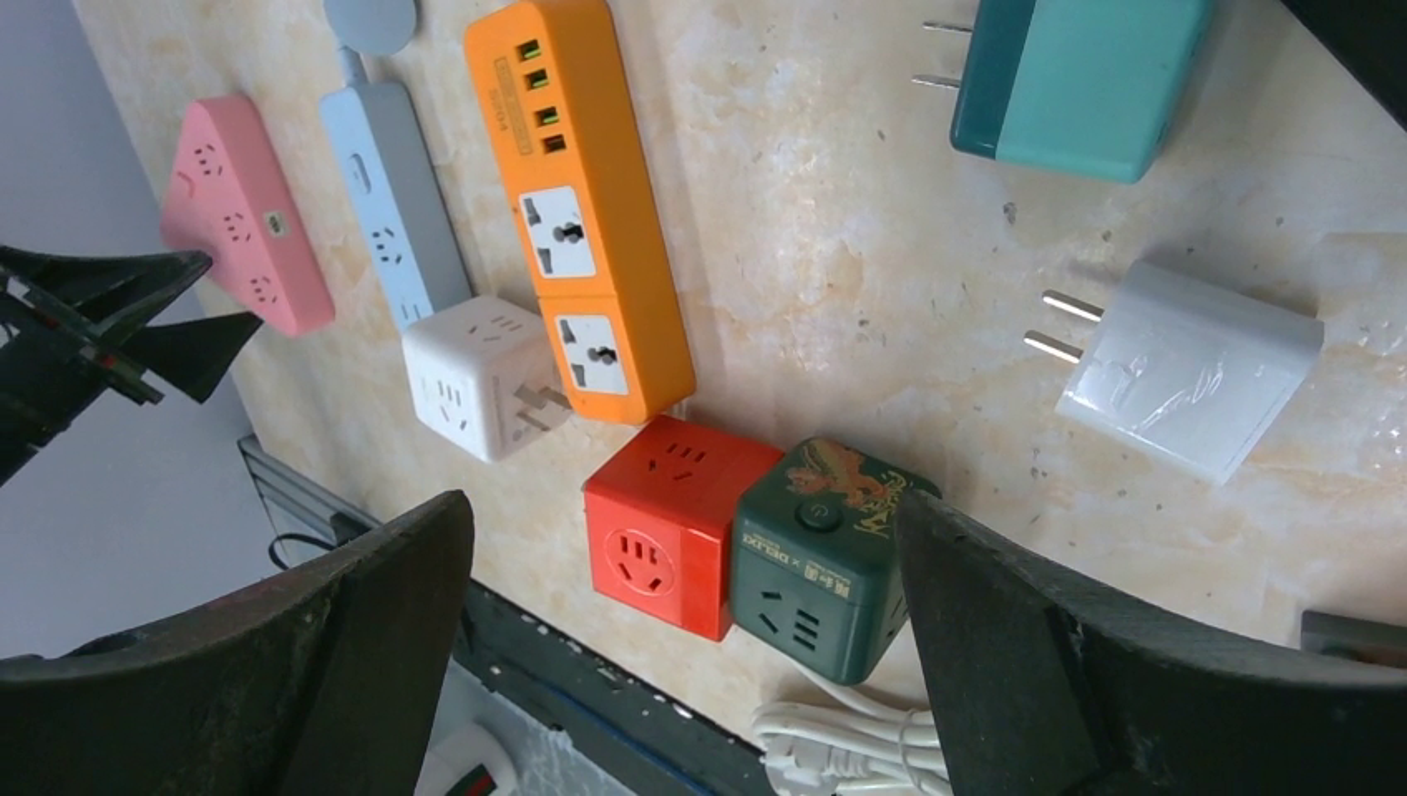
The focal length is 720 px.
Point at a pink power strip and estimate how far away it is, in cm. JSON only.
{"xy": [231, 219], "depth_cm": 46.3}
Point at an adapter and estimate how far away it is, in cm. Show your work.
Location: (1193, 365)
Opposite edges: (1128, 443), (1200, 282)
Size in the image = sqrt((1200 - 1128)^2 + (443 - 282)^2) = 176 px
Actual size ≈ 4.1 cm
Depth = focal length * actual size / size in the image = 720 * 4.1 / 176 = 16.8 cm
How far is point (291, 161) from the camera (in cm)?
44.8
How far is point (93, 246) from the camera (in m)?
0.64
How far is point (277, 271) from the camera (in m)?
0.46
